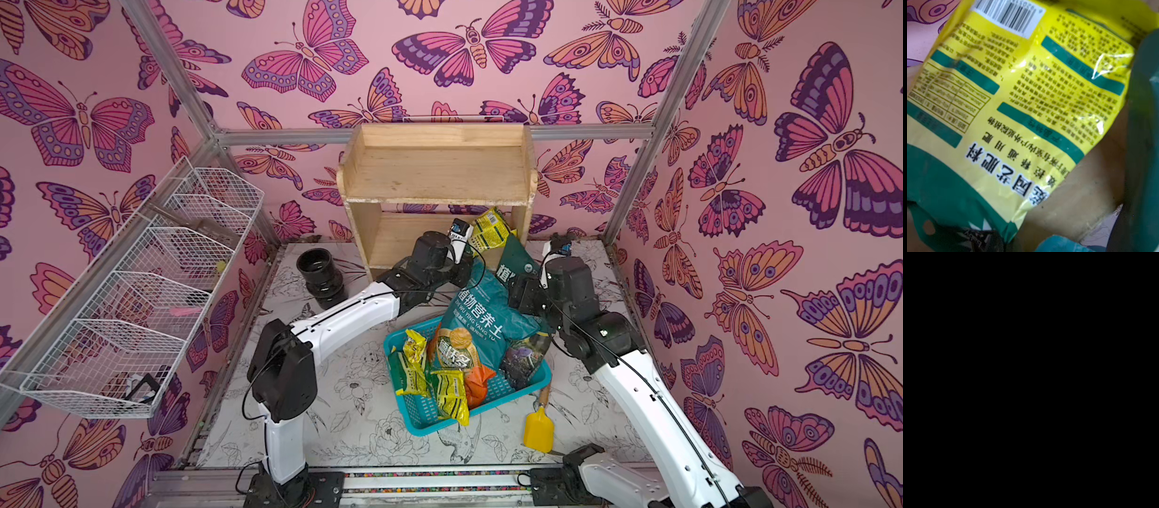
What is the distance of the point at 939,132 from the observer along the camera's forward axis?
0.277 feet

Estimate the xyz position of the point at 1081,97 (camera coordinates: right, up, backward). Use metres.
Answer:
(0.020, 0.011, -0.088)

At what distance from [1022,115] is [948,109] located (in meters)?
0.033

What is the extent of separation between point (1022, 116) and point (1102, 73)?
3.7cm

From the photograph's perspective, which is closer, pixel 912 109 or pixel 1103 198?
pixel 912 109

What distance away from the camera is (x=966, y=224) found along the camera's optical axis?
3.17 inches

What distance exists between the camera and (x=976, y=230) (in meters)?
0.081

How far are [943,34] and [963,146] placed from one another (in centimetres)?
5.1

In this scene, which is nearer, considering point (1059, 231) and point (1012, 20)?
point (1012, 20)

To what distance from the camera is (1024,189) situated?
8.2 cm

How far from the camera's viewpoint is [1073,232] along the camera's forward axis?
0.377 ft

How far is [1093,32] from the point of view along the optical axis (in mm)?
88

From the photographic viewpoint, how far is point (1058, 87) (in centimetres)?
8.7

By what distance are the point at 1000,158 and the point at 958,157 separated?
0.74 inches

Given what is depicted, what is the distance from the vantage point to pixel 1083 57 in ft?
0.289

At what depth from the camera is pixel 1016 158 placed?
3.28 inches

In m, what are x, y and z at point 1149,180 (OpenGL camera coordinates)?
(0.048, -0.021, -0.091)

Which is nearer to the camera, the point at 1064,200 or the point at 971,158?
the point at 971,158

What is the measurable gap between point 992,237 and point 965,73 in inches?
2.69

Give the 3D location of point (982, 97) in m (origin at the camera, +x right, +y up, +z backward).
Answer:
(-0.022, 0.012, -0.085)
